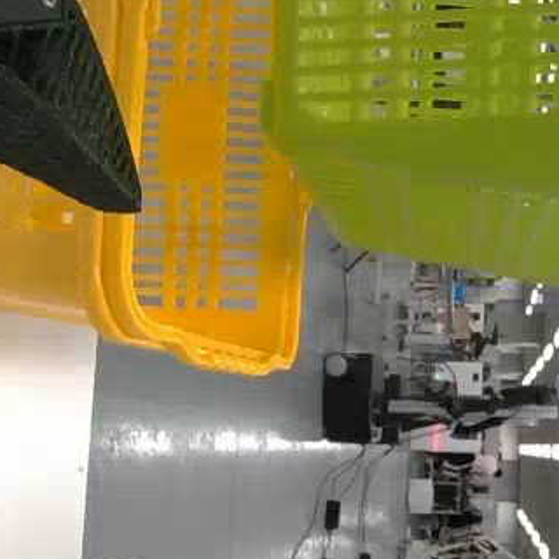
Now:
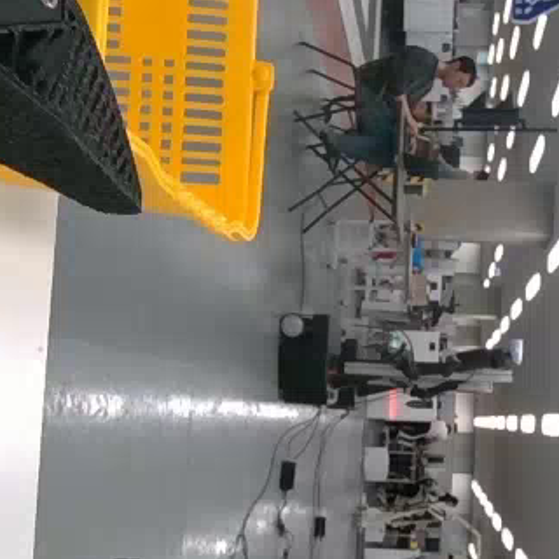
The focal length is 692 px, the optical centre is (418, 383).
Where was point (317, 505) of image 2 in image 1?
[361, 542]
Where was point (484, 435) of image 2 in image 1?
[530, 464]
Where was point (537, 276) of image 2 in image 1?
out of view
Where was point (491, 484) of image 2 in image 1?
[538, 514]
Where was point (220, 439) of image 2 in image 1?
[266, 482]
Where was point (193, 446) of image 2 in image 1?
[238, 491]
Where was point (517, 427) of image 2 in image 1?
out of view
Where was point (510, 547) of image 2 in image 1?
out of view
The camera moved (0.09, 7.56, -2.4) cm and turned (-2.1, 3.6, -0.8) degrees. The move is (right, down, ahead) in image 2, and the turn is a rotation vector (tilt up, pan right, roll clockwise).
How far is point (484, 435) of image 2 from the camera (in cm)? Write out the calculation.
Same point in image 1: (530, 464)
Lens distortion: small
Without the rotation = (530, 464) rotated by (2.1, -3.6, 0.8) degrees = (484, 439)
Shift in y = 439 − 435 = 4 px, too small to triangulate
Depth ≈ 916.7 cm
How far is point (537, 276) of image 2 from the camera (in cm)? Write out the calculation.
Same point in image 1: out of view, so can't triangulate
Depth ≈ 861.4 cm
